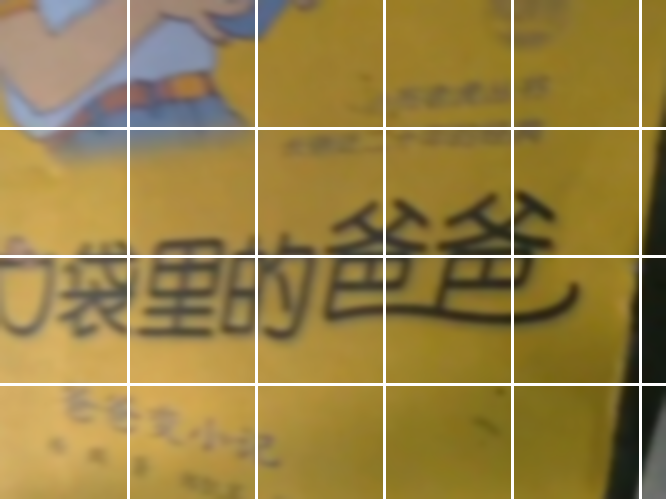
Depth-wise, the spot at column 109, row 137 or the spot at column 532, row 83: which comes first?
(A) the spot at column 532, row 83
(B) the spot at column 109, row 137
A

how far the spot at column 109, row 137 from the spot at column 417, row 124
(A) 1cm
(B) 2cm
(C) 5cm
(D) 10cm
C

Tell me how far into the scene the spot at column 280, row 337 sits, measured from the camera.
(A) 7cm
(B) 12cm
B

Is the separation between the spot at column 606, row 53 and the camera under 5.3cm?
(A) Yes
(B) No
B

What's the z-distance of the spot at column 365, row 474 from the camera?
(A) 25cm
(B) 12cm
B

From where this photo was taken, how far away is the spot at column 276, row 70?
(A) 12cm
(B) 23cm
A

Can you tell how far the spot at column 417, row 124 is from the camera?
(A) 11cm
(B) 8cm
A

